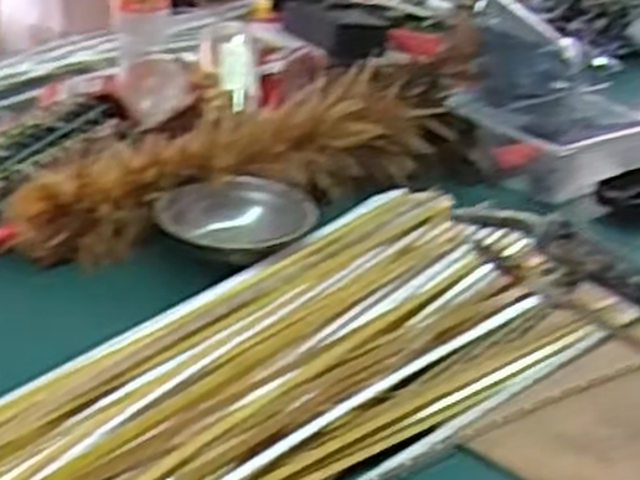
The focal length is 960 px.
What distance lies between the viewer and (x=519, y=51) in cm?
102.6

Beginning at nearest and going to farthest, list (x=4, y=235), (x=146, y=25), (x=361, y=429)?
(x=361, y=429), (x=4, y=235), (x=146, y=25)

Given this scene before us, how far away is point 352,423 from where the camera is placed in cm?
59.1

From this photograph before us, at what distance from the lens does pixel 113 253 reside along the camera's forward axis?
78.0 centimetres

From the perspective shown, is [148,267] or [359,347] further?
[148,267]

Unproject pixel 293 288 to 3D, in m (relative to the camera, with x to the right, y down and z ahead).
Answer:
(-0.020, 0.035, 0.707)

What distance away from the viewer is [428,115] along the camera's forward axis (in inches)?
36.85

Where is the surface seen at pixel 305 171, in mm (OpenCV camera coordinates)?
(-13, -60, 830)

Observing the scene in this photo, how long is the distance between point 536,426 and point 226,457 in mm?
205

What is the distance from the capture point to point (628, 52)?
1.416m

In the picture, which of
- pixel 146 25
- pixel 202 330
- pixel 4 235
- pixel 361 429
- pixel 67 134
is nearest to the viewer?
pixel 361 429

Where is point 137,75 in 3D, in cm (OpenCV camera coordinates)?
(-18.5, -16.6, 95.2)

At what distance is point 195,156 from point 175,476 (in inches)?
15.11

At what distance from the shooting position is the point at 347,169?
0.901 m

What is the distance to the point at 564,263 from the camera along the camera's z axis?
0.288m

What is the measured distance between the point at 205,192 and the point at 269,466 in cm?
32.8

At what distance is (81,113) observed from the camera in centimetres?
91.9

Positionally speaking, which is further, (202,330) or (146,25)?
(146,25)

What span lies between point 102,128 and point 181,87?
3.50 inches

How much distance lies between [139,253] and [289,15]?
416 millimetres

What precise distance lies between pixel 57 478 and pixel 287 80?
572 mm

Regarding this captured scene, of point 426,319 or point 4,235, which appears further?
point 4,235

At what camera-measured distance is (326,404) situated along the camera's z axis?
1.969ft
